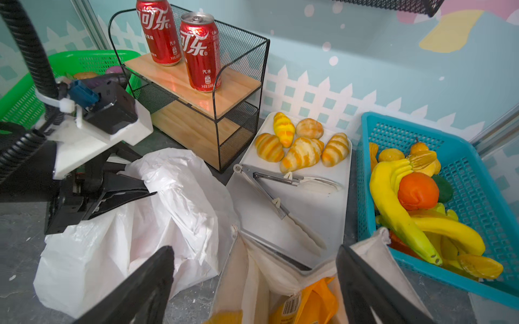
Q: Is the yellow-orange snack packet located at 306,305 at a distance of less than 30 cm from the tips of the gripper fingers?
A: yes
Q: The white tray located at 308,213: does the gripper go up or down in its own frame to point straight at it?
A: down
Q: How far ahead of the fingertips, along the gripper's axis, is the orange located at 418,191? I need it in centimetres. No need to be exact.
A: 21 cm
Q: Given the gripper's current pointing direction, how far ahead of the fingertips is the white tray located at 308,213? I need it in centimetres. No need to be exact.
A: 24 cm
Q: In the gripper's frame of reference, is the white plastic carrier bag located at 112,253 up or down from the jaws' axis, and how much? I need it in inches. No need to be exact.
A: down 4 in
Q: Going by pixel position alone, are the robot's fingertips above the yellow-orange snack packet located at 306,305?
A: yes
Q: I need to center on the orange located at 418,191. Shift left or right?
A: right
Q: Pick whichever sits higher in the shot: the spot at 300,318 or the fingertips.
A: the fingertips
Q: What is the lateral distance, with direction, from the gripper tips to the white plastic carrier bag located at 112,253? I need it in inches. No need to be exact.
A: left 7 in
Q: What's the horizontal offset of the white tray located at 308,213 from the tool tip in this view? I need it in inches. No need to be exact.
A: right 5 in
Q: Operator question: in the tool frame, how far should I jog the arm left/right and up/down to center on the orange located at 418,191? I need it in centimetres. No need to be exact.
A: right 31 cm, then down 12 cm
